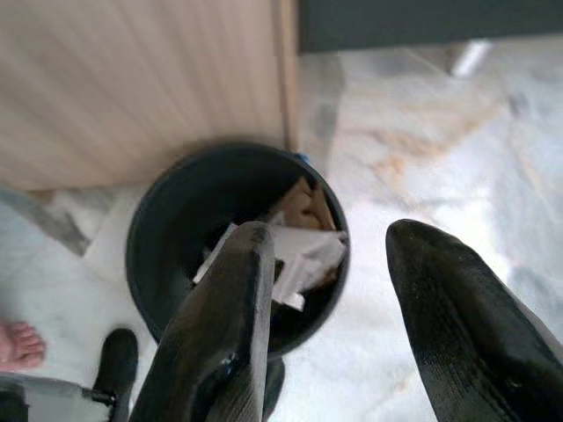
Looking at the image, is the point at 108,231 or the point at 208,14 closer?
the point at 208,14

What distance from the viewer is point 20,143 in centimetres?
56.7

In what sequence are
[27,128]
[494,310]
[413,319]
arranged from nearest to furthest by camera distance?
1. [494,310]
2. [413,319]
3. [27,128]

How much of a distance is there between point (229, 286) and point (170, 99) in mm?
471

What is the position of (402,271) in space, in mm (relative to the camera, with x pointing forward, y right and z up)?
(88, 30, -16)

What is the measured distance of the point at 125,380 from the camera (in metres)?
0.66

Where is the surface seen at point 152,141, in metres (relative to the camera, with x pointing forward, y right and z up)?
(0.598, -0.211, 0.110)

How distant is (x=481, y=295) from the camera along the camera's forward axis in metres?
0.06

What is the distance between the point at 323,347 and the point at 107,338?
1.361ft

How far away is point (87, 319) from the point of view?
711 mm

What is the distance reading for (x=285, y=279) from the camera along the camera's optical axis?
0.45 meters

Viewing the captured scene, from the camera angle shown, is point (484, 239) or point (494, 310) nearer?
point (494, 310)

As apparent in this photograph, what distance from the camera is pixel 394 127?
787 mm

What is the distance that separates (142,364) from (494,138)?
2.846 ft

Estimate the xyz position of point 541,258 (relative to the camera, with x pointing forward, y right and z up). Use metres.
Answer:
(0.715, 0.526, -0.104)

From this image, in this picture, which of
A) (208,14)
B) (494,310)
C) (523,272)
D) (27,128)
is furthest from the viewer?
(523,272)

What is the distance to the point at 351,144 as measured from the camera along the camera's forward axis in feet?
2.55

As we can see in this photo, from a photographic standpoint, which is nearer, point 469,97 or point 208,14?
point 208,14

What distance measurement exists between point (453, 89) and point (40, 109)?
80.1 centimetres

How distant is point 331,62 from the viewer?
2.737 ft

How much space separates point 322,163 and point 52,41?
1.714 feet

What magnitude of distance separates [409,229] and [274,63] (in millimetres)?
385

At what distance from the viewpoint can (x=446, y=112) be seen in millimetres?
796
